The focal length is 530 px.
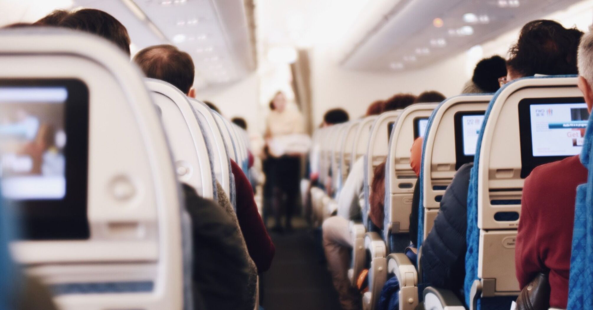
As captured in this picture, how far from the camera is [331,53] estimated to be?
36.4ft

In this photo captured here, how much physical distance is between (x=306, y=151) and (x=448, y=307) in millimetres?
6276

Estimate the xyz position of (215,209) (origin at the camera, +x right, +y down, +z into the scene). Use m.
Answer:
(-0.16, 0.11, 1.05)

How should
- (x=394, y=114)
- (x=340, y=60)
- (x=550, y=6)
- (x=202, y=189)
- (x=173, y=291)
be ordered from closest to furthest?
(x=173, y=291), (x=202, y=189), (x=394, y=114), (x=550, y=6), (x=340, y=60)

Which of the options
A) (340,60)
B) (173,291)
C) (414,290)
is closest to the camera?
(173,291)

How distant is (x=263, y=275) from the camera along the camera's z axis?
4613mm

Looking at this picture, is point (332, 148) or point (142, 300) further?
point (332, 148)

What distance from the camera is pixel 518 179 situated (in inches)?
71.9

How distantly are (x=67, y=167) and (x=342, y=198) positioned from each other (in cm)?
353

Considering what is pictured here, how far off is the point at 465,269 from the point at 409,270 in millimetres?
398

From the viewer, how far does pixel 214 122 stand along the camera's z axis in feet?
6.59

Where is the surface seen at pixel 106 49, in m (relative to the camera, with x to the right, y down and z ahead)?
(-0.29, -0.16, 0.81)

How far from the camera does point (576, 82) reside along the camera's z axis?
179 cm

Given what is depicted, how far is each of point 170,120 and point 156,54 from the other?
29.8 inches

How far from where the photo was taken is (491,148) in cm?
176

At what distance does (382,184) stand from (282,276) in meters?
2.31

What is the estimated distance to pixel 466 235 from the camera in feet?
6.45

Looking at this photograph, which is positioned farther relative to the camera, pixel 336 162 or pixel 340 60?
pixel 340 60

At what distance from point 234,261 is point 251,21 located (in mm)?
6123

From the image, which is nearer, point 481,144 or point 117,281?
point 117,281

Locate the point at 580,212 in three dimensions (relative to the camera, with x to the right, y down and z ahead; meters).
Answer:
(0.60, 0.12, 1.13)

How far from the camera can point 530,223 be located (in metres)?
1.45

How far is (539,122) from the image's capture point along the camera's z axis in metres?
1.80
